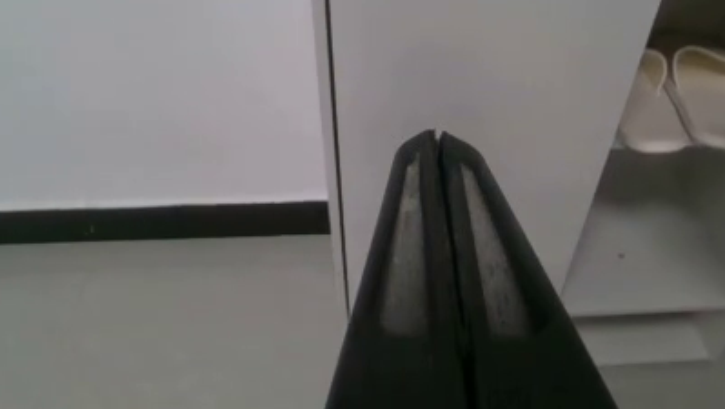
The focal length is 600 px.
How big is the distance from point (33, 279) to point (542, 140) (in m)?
0.774

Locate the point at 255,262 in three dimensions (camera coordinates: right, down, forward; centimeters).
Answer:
(-16.1, 8.7, 91.1)

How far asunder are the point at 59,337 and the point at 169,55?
0.422 meters

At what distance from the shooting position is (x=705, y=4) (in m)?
0.689

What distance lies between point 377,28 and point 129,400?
0.609 m

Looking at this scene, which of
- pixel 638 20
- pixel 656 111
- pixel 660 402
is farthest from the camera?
pixel 660 402

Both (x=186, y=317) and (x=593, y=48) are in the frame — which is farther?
(x=186, y=317)

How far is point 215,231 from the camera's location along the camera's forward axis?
0.930 metres

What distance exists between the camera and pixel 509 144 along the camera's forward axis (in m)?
0.495

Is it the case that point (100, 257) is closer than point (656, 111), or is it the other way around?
point (656, 111)

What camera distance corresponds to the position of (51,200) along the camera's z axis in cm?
89.1

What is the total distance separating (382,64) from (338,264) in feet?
0.753

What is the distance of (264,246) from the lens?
932mm

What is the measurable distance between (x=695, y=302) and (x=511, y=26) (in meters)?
0.475

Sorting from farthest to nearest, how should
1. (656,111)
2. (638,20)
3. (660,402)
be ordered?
(660,402)
(656,111)
(638,20)

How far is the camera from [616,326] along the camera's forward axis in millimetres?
809

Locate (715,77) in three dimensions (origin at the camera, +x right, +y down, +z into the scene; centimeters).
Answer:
(38.6, -13.9, 62.8)

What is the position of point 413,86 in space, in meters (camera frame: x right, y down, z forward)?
(0.038, -0.089, 0.446)

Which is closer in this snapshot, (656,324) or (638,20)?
(638,20)

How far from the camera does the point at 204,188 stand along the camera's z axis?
880mm

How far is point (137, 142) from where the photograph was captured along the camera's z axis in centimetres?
82.1

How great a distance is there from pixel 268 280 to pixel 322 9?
567mm

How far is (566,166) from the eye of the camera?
518 millimetres
